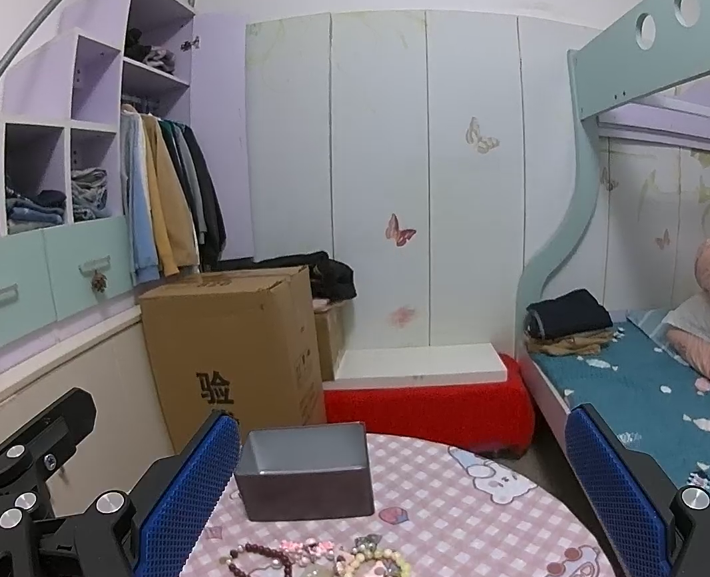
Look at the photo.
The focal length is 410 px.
Q1. Let me know the depth of pixel x=144, y=41. Measure in m. Digits only.
A1. 1.50

Q2. Which is closest to the camera between the open grey metal box and pixel x=359, y=304?
A2. open grey metal box

